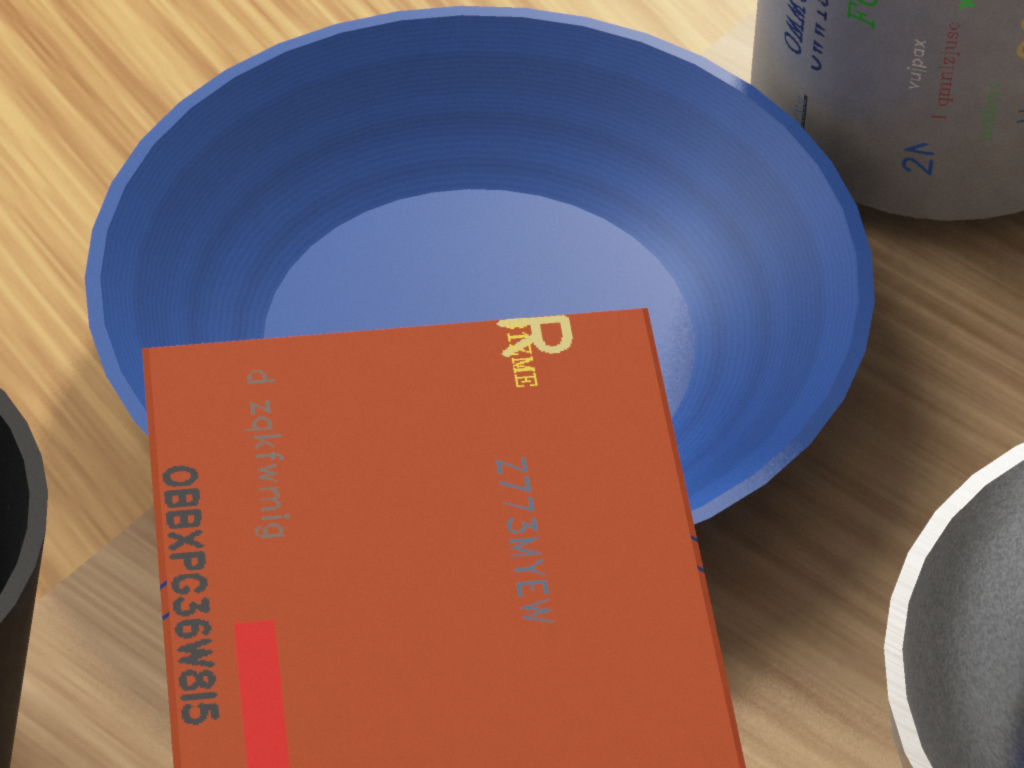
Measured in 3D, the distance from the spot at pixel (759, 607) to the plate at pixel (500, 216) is 110 mm.
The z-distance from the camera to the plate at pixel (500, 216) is 706 mm.
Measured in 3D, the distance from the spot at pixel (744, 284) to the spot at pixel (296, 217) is 92 mm.
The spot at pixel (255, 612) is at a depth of 368 mm.
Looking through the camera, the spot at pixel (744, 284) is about 686 mm away.
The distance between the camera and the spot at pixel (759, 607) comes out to 643 mm.
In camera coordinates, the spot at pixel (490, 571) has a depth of 372 mm.
